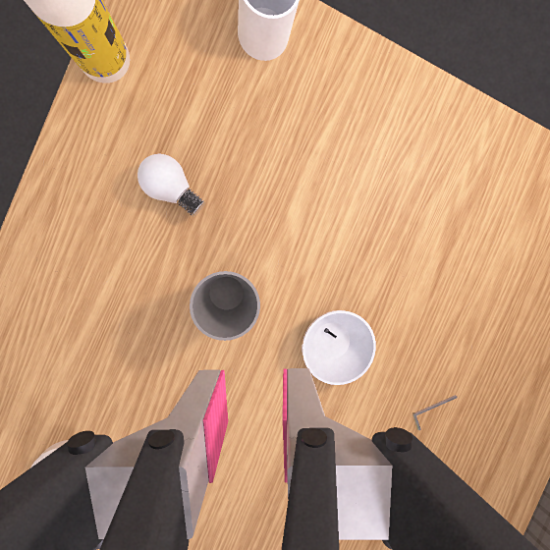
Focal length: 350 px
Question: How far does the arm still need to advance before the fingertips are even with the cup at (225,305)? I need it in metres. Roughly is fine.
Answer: 0.35 metres

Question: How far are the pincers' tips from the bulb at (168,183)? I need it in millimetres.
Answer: 354 millimetres

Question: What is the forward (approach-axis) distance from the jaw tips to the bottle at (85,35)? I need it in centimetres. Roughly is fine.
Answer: 29 centimetres

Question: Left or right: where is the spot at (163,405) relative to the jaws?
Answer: left

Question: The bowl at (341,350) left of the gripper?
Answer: no

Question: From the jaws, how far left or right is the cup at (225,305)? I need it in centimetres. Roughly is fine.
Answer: left: 7 centimetres

